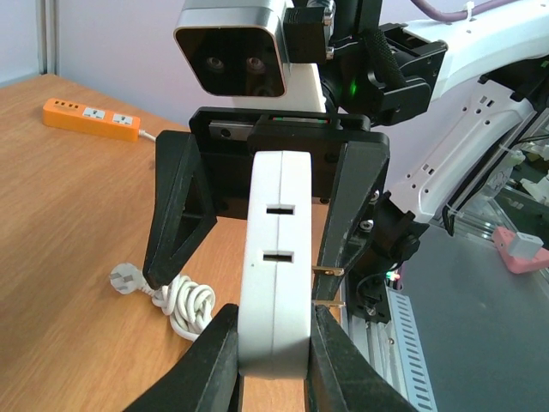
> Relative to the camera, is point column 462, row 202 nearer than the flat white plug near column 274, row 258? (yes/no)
no
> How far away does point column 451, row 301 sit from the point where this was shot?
60.0 cm
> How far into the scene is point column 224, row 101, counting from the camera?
74.5 cm
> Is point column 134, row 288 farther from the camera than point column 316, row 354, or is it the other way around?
point column 134, row 288
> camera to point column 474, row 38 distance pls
27.8 cm
